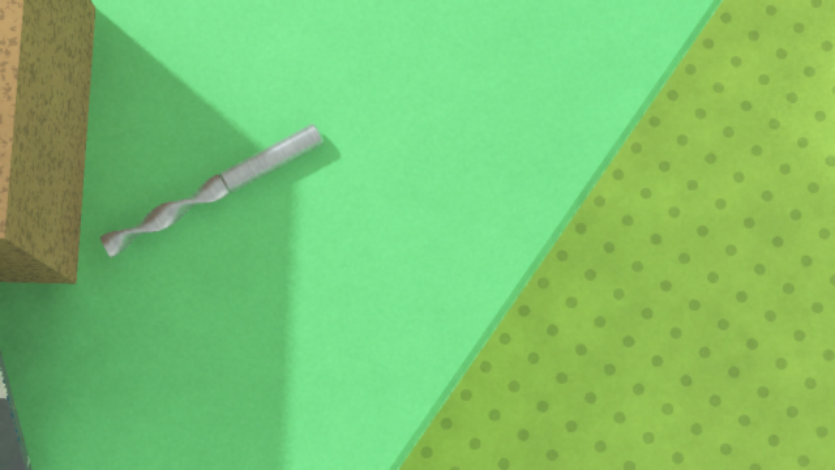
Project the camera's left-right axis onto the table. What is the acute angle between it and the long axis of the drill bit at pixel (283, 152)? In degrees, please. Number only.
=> 29
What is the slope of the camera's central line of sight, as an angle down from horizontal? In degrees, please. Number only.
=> 79
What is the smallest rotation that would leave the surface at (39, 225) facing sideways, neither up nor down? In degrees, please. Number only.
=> 0
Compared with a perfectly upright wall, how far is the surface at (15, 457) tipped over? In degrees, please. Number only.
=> 39
